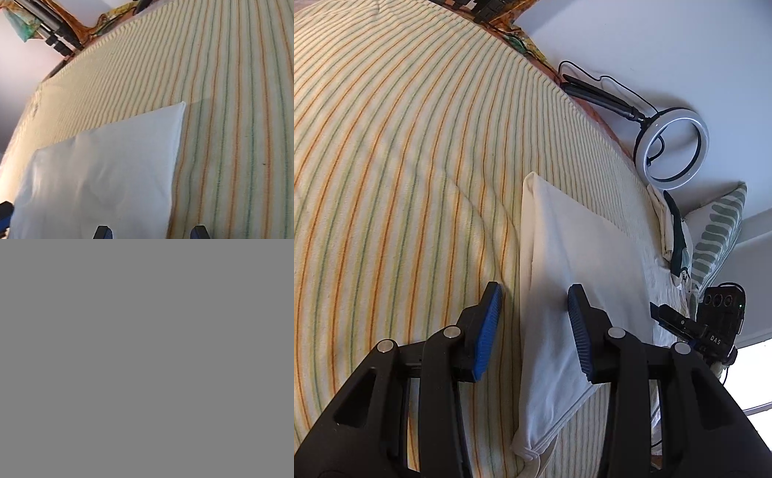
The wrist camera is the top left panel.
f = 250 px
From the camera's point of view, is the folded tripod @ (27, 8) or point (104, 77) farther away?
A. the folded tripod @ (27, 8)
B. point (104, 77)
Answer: A
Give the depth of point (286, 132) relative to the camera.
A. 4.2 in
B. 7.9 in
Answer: A
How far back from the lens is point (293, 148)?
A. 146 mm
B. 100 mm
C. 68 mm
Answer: B
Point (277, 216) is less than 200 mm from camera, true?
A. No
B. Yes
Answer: B
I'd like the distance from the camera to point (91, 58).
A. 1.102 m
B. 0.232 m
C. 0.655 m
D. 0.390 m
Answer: D
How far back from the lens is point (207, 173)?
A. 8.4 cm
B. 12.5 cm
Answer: B
